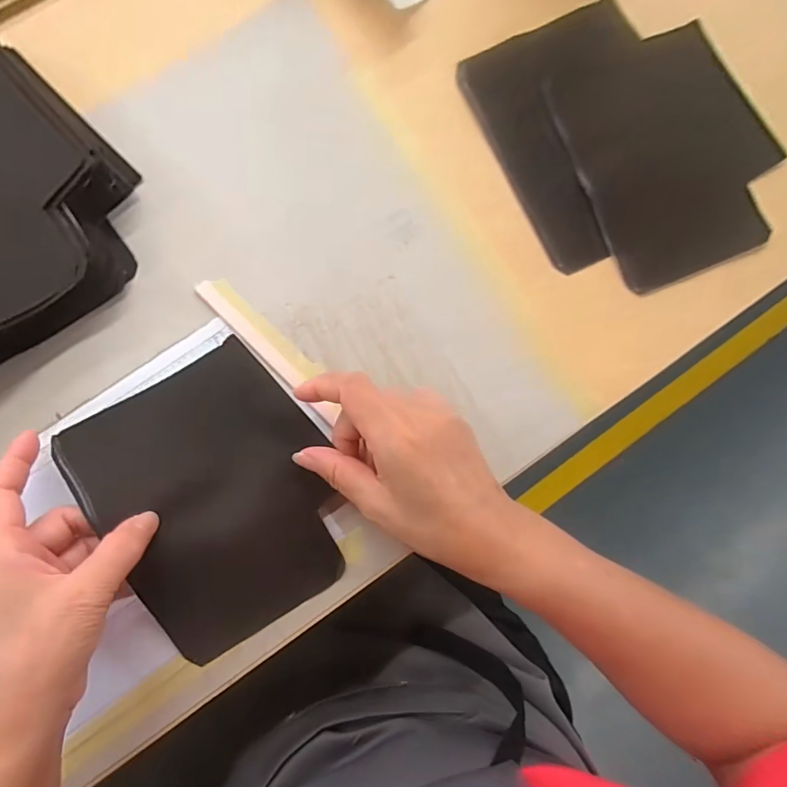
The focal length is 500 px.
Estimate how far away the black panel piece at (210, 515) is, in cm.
31.7
